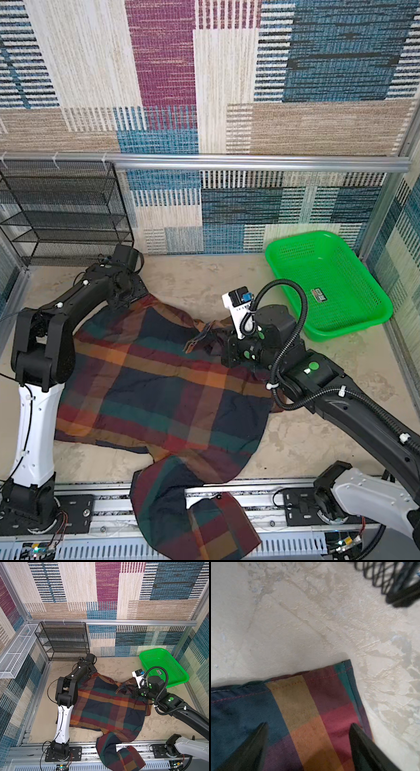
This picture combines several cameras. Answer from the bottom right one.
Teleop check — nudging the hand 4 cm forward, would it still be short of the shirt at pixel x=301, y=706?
No.
